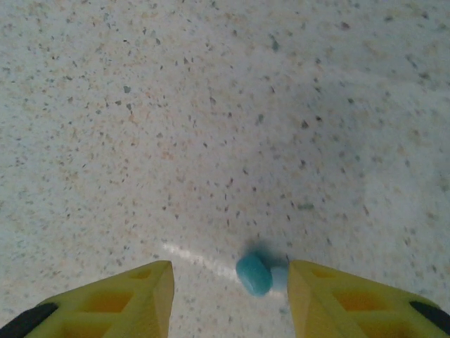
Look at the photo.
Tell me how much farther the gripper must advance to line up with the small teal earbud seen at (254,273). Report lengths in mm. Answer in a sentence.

The fingertips would draw even with the small teal earbud seen at (254,273) after a forward move of 29 millimeters.

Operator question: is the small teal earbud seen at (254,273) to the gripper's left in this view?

No

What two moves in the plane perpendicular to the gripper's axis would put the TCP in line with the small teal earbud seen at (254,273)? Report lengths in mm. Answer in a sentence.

Aligning the claw with the small teal earbud seen at (254,273) in the gripper's frame takes 12 millimeters right and 31 millimeters down.

